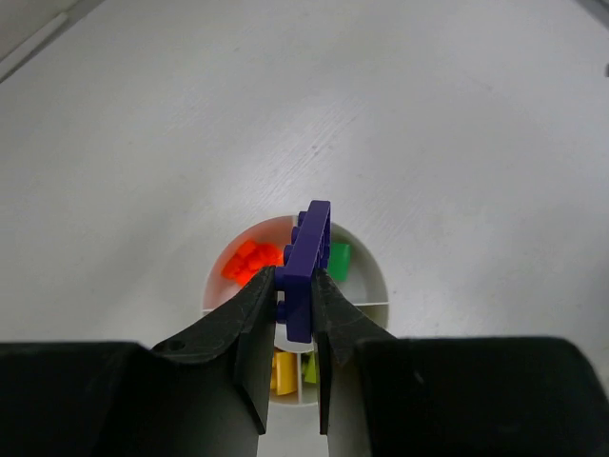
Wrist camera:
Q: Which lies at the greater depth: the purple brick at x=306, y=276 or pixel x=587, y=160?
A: pixel x=587, y=160
